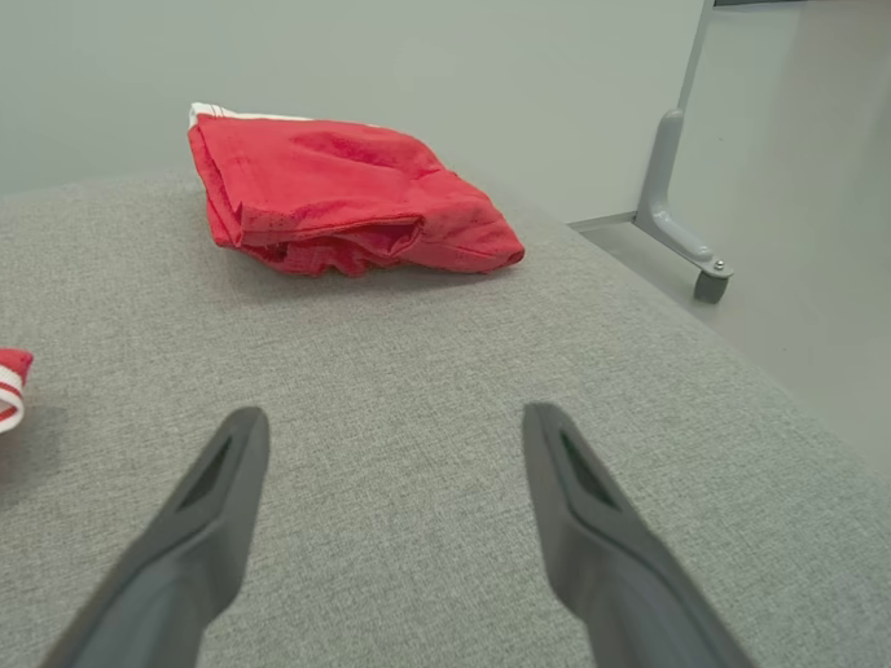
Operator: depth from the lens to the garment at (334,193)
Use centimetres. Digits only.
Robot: 30.3
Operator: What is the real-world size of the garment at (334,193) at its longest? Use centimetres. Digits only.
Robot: 15.3
